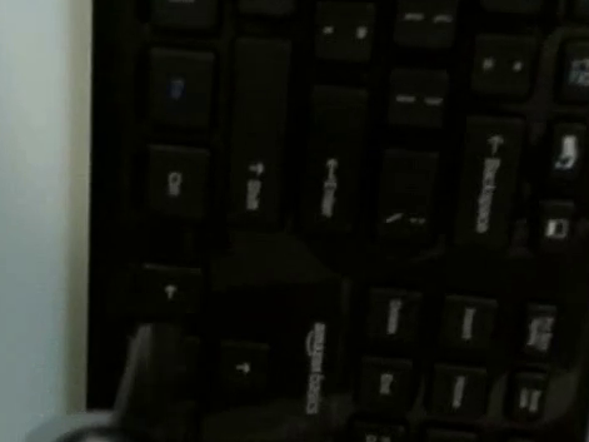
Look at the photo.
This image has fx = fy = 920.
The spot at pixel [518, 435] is 1.6 centimetres above the tabletop.
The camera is 23.7 centimetres above the tabletop.
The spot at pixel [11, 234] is 0.0 centimetres above the tabletop.
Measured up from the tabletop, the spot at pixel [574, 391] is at 1.5 centimetres.
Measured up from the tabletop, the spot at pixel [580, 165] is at 1.5 centimetres.
